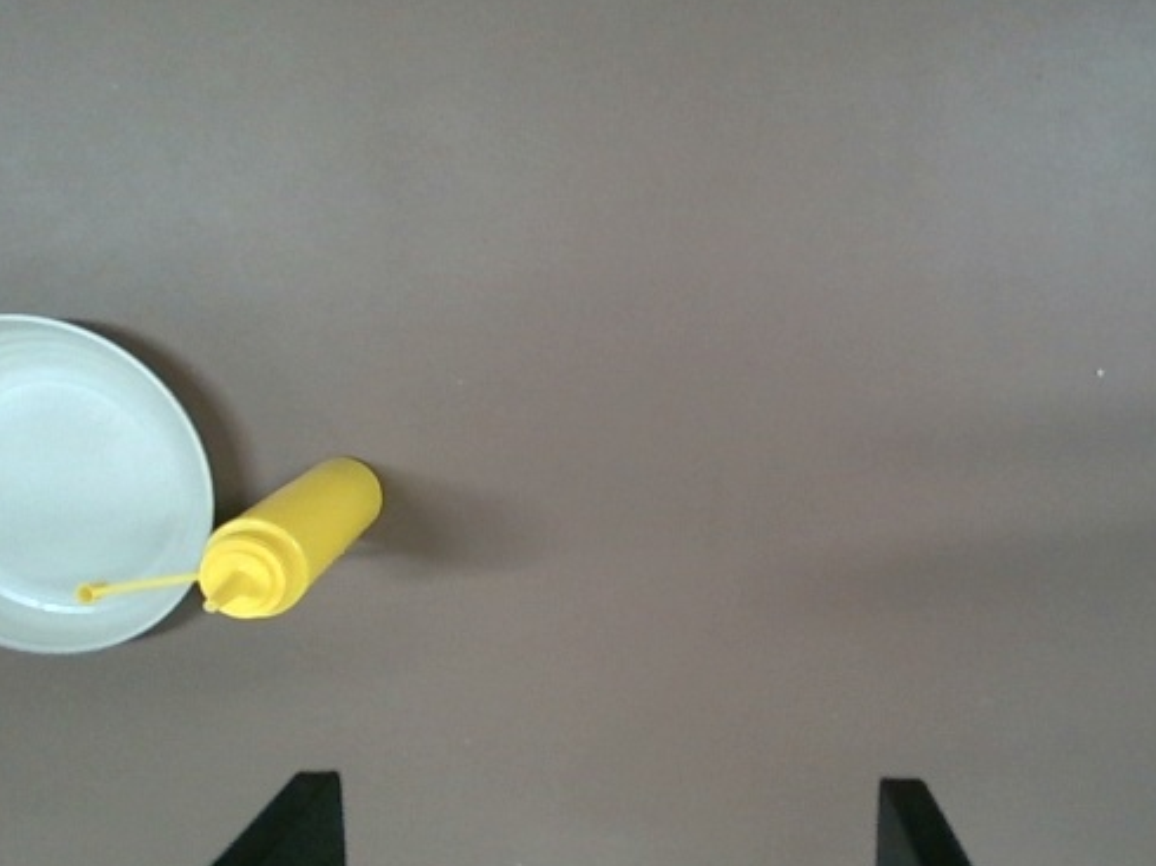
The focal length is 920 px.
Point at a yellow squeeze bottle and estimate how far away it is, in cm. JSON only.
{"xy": [260, 562], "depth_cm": 40.1}
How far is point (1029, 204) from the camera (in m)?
0.53
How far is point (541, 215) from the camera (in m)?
0.52
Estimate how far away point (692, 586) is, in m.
0.57
